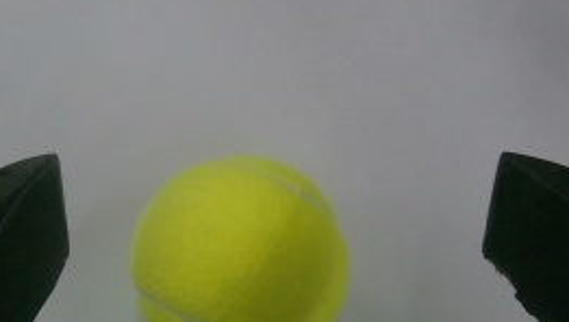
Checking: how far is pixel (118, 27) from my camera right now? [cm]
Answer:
22 cm
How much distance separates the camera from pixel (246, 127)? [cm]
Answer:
21 cm
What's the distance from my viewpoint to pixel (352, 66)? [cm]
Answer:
24 cm
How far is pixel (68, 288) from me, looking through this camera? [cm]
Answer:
16 cm
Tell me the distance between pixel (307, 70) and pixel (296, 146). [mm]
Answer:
45 mm
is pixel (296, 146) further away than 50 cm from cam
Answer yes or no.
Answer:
no
